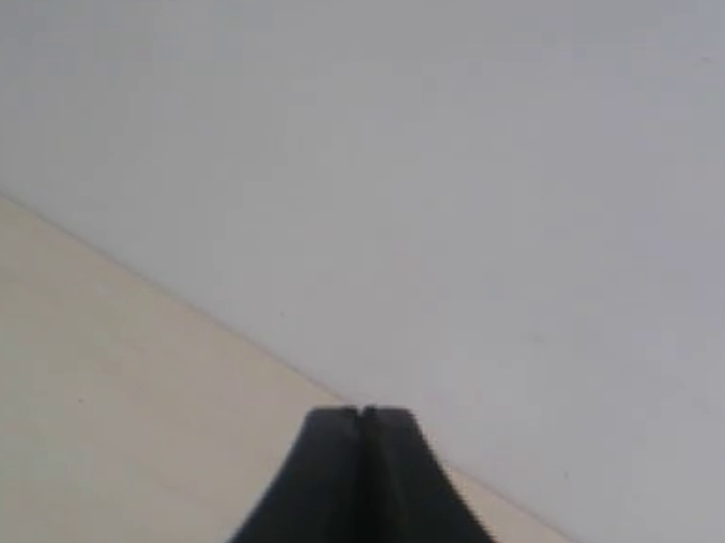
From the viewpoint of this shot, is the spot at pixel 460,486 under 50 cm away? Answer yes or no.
No.
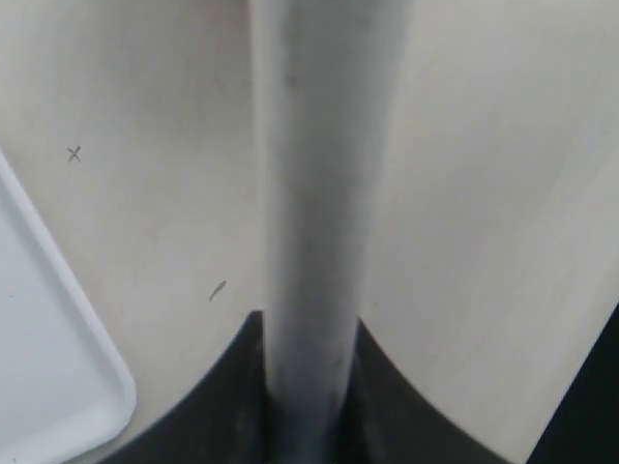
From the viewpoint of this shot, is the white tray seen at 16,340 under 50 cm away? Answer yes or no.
Yes.
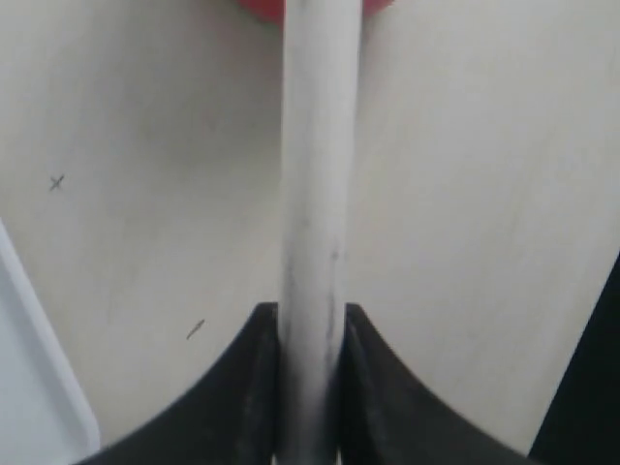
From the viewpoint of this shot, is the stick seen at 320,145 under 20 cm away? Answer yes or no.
Yes.
